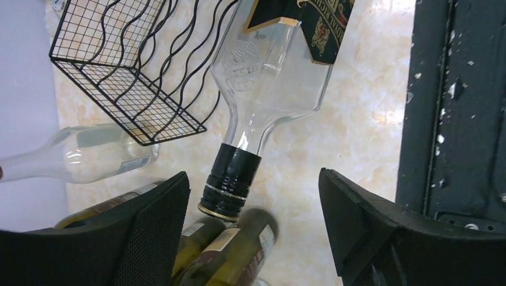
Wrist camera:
> Right or left — which way should the gripper go to line up with the black cap near (236, 164)?
A: left
B: right
A
> From the camera's view, to reach the black cap near (236, 164), which way must the rack near (139, 56) travel horizontally?
A: right
B: left
A
> Which horizontal direction, as seen in the wrist camera image, should the green wine bottle near (227, 265) be moved so it's aligned with the gripper?
A: right
B: left
A
> Down or up: in the picture, where is the black cap near (236, 164) compared with the green wine bottle near (227, 265)?
A: down
B: up
B
> When the rack near (139, 56) is moved over to the green wine bottle near (227, 265), does it end up farther from the camera or closer to it?
A: closer
B: farther
A
> is the rack near (139, 56) farther from the camera than the black cap near (236, 164) or closer? select one please
A: closer
B: farther
B
> For moving the green wine bottle near (227, 265) to the rack near (139, 56), state the direction in the image: up or down.
A: down
B: up
B
